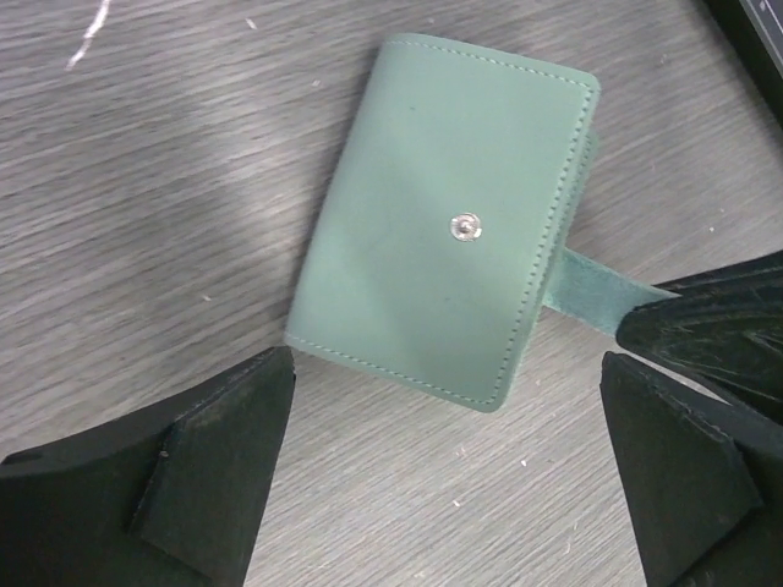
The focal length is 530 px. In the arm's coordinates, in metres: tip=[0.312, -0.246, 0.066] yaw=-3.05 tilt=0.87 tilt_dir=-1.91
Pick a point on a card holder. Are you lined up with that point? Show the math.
Card holder: at (452, 220)
Spot straight below the gripper: (431, 354)
Gap right in the picture ≈ 0.009 m
Gap up in the picture ≈ 0.039 m
Picture right, in the arm's axes = (cos(yaw), sin(yaw)) = (cos(-3.05), sin(-3.05)) = (-0.996, -0.091)
Picture up, in the arm's axes = (-sin(yaw), cos(yaw)) = (0.091, -0.996)
Move = gap right * picture right + gap up * picture up = 0.009 * (-0.996, -0.091) + 0.039 * (0.091, -0.996) = (-0.005, -0.040) m
Goal = tip + move = (0.312, -0.246) + (-0.005, -0.040) = (0.307, -0.286) m
Length of the move = sqrt((-0.005)^2 + (-0.040)^2) = 0.040 m
Lined up (within 0.02 m)? 0.040 >= 0.02, so no
